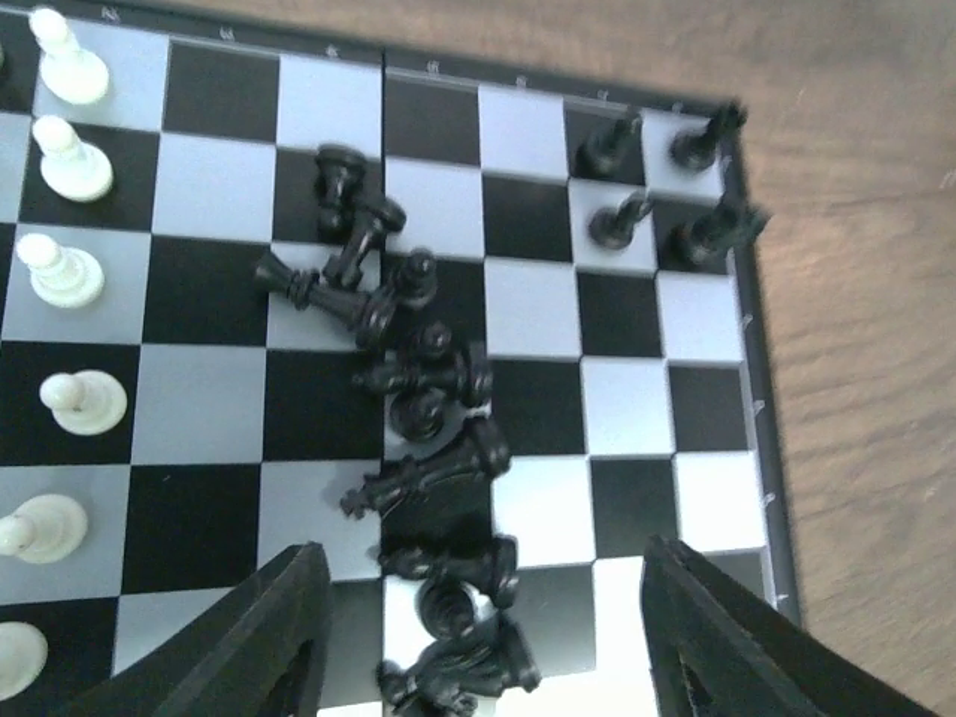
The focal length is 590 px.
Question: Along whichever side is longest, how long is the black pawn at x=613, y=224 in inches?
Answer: 0.8 inches

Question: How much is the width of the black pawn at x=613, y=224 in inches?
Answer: 0.5 inches

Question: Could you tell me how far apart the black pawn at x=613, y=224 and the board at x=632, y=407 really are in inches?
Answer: 2.4 inches

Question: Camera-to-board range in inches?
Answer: 7.6 inches

